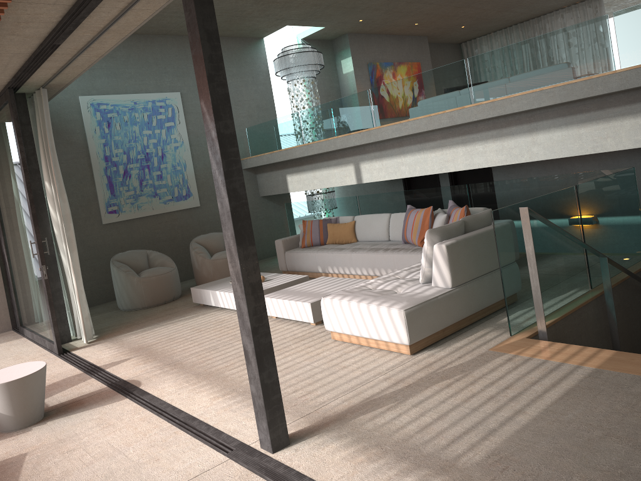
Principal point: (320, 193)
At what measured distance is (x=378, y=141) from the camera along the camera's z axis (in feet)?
26.4

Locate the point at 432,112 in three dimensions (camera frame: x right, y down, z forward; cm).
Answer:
(145, -106, 717)

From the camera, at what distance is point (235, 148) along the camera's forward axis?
9.98ft

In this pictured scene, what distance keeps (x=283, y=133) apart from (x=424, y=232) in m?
3.92

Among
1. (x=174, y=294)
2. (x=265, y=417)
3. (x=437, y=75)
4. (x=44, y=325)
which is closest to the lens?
(x=265, y=417)

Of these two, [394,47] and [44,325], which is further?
[394,47]

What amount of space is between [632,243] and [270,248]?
21.6ft

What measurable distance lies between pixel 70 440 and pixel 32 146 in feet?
12.6

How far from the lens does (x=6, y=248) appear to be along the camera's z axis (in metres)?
7.41

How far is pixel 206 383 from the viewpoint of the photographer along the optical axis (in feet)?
14.2

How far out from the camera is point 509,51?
6.22 meters

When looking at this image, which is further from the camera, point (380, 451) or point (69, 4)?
point (69, 4)

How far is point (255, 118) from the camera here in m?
10.8

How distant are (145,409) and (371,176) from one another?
16.6 feet

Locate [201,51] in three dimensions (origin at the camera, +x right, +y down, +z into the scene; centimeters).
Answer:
(-64, -76, 297)

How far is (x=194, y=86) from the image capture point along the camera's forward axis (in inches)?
394

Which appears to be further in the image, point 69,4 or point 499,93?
point 499,93

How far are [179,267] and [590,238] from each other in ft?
22.0

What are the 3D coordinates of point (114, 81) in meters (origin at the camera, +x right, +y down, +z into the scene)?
(-3.39, -1.86, 9.10)

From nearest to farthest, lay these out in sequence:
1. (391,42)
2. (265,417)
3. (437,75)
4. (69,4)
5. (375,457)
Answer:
(375,457), (265,417), (69,4), (437,75), (391,42)

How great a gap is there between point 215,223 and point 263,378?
7219 millimetres

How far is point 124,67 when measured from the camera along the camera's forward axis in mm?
9225

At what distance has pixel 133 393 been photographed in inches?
174
